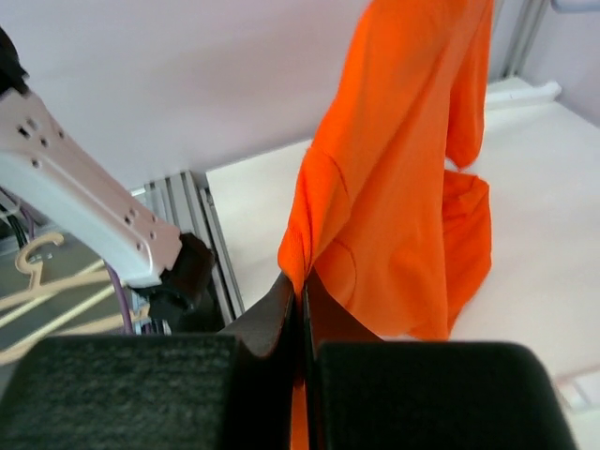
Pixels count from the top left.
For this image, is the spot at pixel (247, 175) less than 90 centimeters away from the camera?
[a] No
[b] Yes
b
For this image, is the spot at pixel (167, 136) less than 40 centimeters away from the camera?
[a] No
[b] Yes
a
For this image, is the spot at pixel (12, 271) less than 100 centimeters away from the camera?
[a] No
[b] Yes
b
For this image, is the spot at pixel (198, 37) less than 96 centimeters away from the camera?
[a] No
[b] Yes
b
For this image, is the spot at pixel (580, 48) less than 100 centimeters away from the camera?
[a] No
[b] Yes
b
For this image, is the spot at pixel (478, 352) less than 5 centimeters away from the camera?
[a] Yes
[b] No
a
